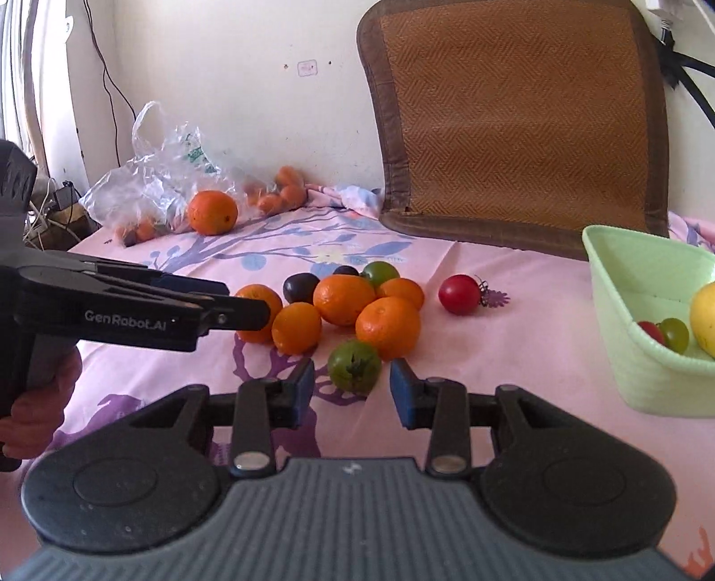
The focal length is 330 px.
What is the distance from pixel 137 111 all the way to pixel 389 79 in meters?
0.626

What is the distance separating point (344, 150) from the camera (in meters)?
0.464

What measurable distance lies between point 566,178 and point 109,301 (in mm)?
430

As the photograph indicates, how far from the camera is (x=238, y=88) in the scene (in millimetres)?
474

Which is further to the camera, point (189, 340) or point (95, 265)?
point (95, 265)

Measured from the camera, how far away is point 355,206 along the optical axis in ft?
1.460

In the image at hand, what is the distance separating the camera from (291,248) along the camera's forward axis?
352 millimetres

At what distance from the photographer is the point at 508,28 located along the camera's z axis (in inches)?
10.25

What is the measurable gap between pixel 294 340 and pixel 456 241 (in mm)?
221

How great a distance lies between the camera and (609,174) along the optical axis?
285 millimetres

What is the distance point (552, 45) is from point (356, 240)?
33.0 centimetres

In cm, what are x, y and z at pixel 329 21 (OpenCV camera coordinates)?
(-2.8, -37.1, 35.8)

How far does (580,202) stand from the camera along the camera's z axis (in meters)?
0.319

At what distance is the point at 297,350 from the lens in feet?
0.653

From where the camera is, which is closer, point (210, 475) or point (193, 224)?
point (210, 475)

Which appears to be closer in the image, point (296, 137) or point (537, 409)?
point (537, 409)

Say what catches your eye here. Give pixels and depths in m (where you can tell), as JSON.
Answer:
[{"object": "red tomato", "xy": [650, 332]}, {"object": "green basket", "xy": [634, 357]}, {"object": "plastic bag", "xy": [156, 179], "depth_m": 0.460}, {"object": "green tomato", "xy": [354, 366], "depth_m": 0.163}]

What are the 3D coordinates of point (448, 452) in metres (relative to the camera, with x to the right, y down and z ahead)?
(0.020, 0.033, 0.059)
